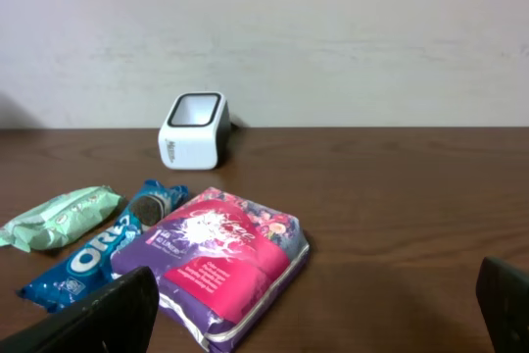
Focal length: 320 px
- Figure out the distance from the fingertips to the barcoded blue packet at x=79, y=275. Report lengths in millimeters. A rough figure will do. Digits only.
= 276
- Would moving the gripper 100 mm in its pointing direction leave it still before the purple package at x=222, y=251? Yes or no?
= Yes
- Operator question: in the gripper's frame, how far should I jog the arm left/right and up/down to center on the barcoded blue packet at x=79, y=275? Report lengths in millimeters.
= 203 left, 123 down
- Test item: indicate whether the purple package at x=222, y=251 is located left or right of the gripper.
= left
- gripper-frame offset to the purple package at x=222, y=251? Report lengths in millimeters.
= 71 left, 91 down, 134 forward
